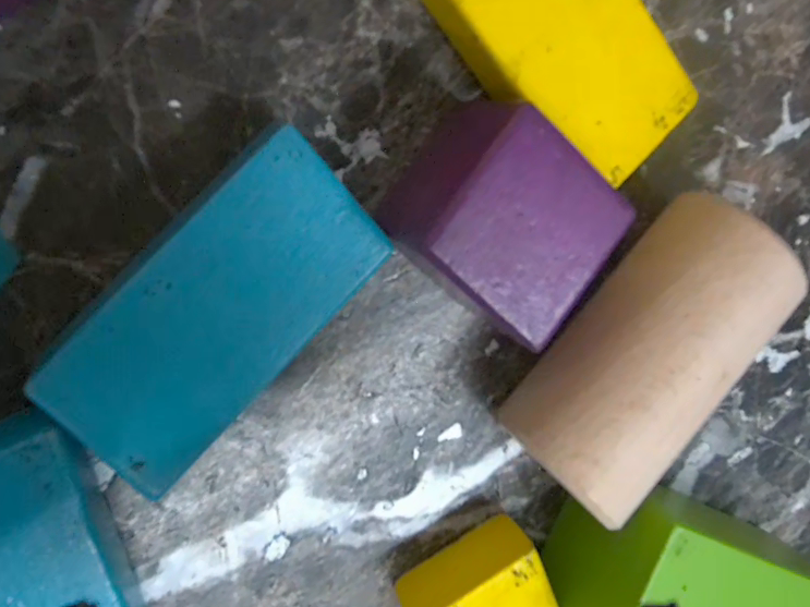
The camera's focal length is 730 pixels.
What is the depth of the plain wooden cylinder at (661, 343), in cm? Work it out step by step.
Physical span: about 5.9 cm
Opposite edges: (554, 477), (759, 221)
Span in the image = sqrt((759 - 554)^2 + (477 - 221)^2) = 328 px
Distance from the camera = focal length * physical span / span in the image = 730 * 5.9 / 328 = 13.1 cm
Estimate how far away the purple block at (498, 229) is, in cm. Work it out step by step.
Physical span: about 3.0 cm
Opposite edges: (452, 290), (566, 141)
Span in the image = sqrt((566 - 452)^2 + (290 - 141)^2) = 188 px
Distance from the camera = focal length * physical span / span in the image = 730 * 3.0 / 188 = 11.6 cm
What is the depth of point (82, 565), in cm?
12.3
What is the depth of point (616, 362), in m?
0.137
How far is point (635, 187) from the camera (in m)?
0.161
